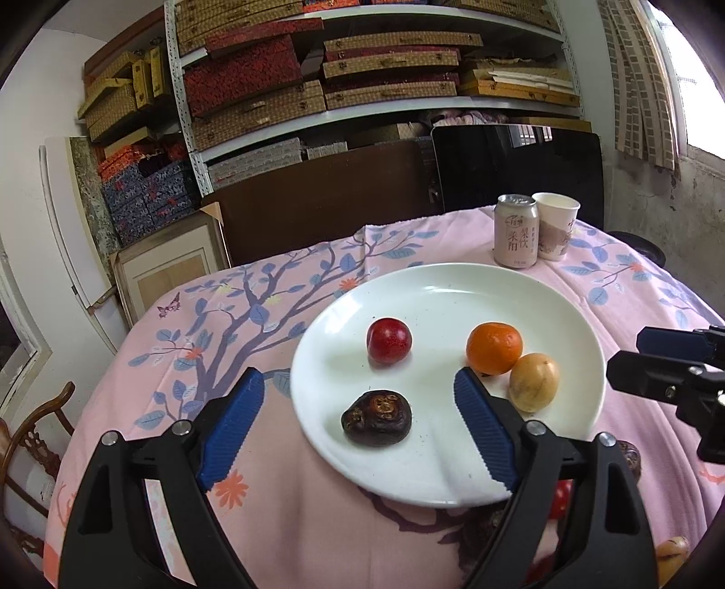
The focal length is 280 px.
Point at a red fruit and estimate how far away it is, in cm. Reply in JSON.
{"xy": [389, 341], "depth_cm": 22.2}
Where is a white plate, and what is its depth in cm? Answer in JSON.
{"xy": [453, 290], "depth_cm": 29.9}
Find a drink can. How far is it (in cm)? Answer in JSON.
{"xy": [515, 231], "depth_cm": 30.8}
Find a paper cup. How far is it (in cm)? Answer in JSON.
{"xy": [555, 225], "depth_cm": 29.7}
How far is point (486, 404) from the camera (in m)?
0.09
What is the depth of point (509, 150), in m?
0.89
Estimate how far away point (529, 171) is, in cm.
92.9
